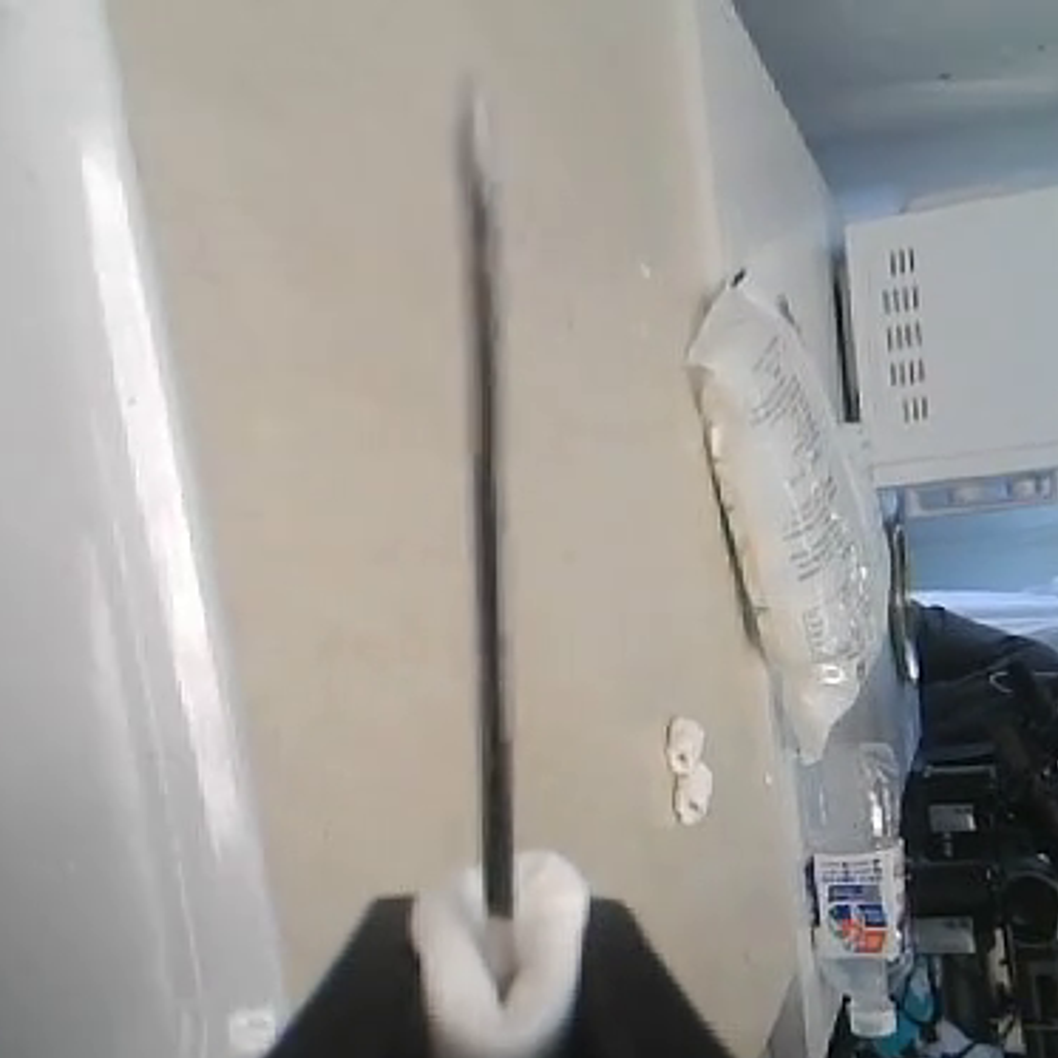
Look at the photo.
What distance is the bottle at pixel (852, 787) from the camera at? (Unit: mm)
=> 926 mm
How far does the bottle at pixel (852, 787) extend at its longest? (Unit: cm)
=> 20.4 cm
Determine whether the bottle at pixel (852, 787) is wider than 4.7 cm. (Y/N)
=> Y
